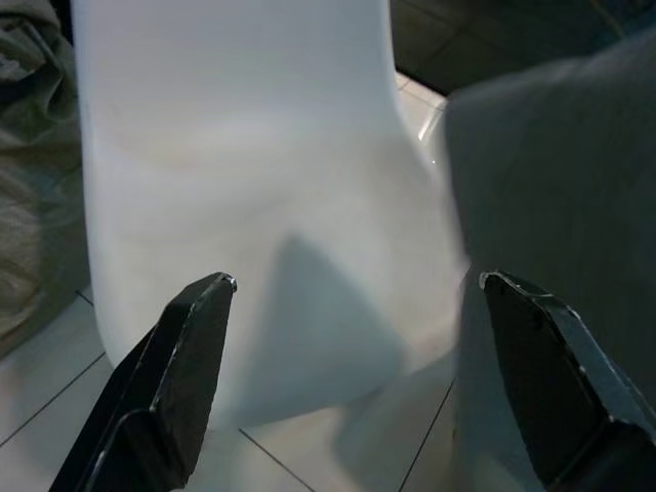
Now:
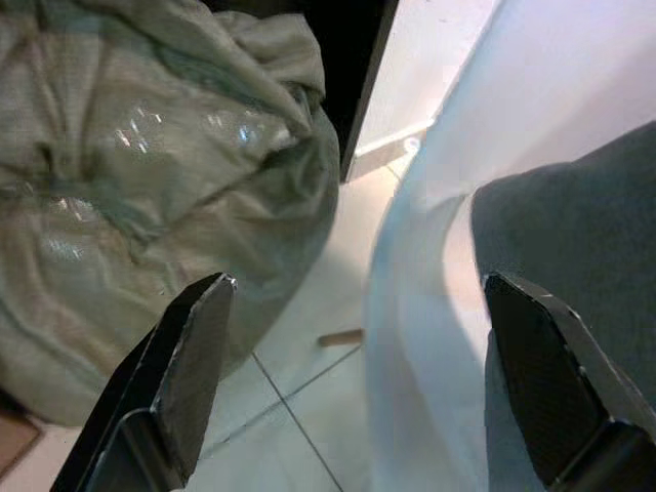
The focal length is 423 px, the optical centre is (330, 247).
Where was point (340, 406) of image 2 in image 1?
hidden
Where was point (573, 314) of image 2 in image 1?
on the gripper
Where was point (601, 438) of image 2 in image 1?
on the gripper
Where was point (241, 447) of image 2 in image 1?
[75, 388]
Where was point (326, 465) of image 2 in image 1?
hidden
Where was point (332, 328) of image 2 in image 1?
hidden
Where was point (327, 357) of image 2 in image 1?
hidden
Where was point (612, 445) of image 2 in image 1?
on the gripper
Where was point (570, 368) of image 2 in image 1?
on the gripper
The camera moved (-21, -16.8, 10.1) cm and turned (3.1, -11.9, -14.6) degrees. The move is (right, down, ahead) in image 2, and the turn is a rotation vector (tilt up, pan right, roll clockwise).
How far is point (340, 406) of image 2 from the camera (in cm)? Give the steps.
In image 1: hidden, so can't triangulate
Depth by eye: about 84.0 cm
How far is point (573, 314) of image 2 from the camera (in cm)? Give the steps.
In image 1: it moves with the camera, so can't triangulate
Depth by eye: about 8.4 cm
